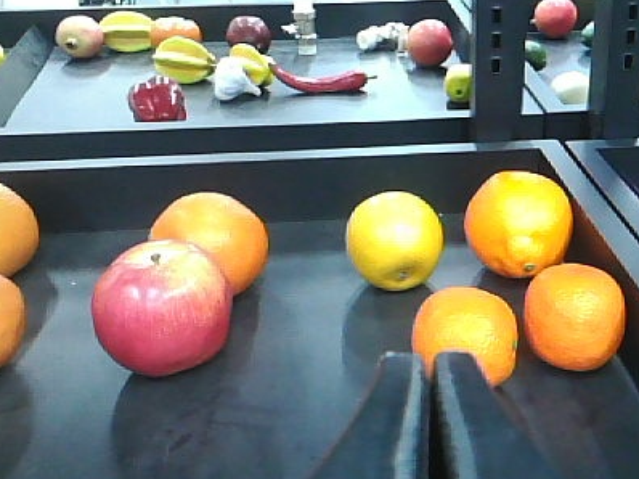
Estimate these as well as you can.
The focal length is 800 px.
Input: If a sideways scanning beam hits the bright red apple at (162, 298) after the lemon at (395, 230), is it travelling toward the right or left?
Output: left
Input: Sweeping the bright red apple at (162, 298) farther from the lemon at (395, 230): fingers go on which side of the bright red apple at (162, 298), left or right, in the camera view?
Output: right
